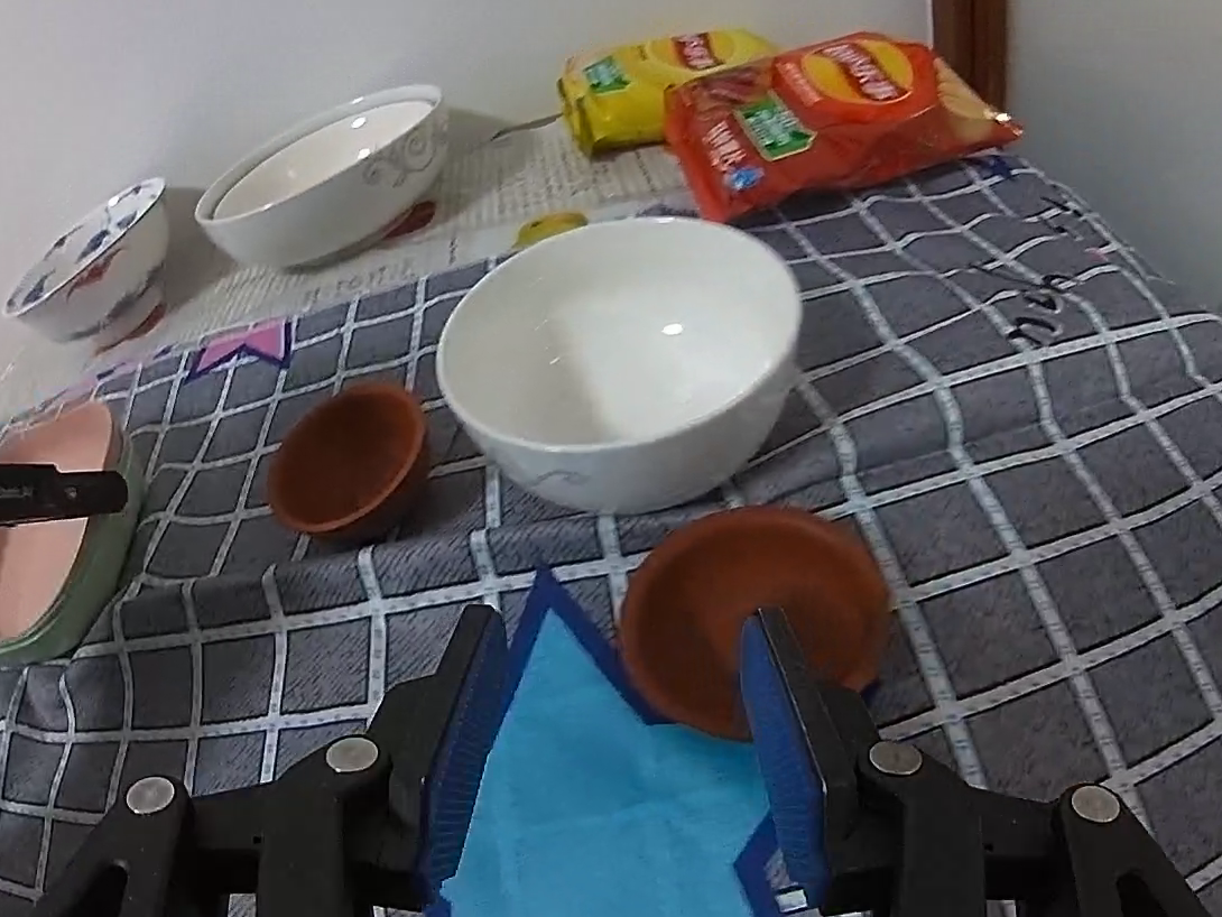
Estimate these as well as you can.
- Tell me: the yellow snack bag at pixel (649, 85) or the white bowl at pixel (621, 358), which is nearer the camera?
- The closer one is the white bowl.
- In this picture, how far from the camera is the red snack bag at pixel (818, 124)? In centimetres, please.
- It's about 32.3 cm away.
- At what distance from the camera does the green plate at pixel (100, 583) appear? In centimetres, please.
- Roughly 24.3 cm from the viewpoint.
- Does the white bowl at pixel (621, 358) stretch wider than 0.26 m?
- no
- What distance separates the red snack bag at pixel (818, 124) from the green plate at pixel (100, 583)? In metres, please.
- That's roughly 0.417 m.
